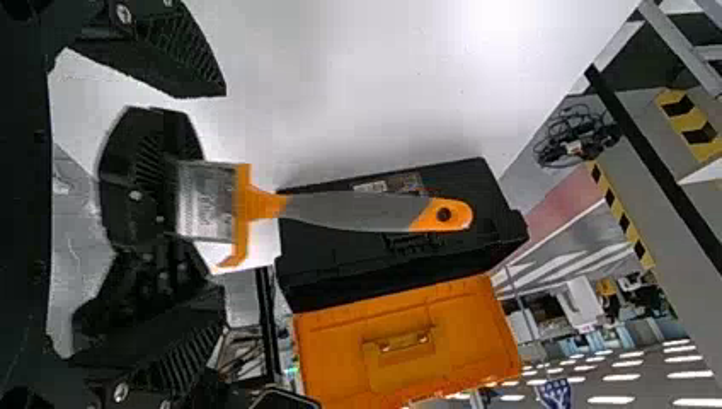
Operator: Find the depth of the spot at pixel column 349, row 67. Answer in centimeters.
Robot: Approx. 36.1 centimeters
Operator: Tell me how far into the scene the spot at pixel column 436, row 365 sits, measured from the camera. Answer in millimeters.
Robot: Approx. 628 millimeters
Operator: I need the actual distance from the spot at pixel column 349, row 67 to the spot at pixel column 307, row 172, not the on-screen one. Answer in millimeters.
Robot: Approx. 188 millimeters
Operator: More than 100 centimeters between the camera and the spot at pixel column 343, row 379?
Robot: Nope
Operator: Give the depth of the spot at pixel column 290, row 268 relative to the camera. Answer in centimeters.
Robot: Approx. 47.0 centimeters
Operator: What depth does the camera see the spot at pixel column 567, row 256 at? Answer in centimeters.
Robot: Approx. 522.9 centimeters
